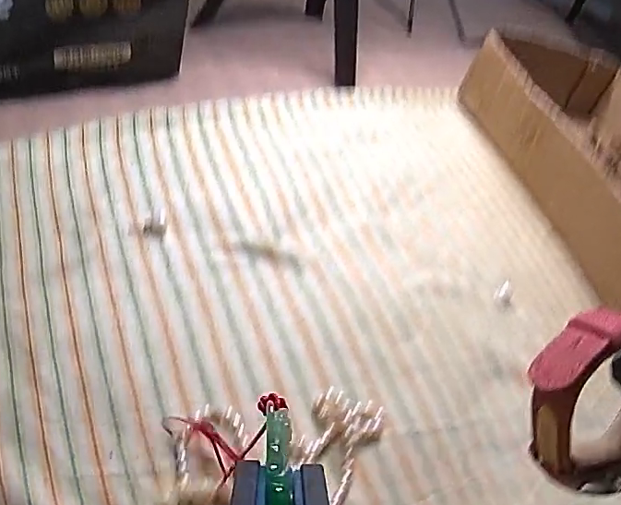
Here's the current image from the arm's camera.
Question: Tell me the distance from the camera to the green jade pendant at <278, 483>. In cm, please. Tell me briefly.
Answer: The green jade pendant at <278, 483> sits about 11.2 cm away.

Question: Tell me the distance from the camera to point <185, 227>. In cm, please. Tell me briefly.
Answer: Point <185, 227> sits about 26.1 cm away.

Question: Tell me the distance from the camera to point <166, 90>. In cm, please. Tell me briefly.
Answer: Point <166, 90> sits about 33.8 cm away.

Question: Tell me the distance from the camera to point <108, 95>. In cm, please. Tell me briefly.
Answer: Point <108, 95> sits about 32.0 cm away.

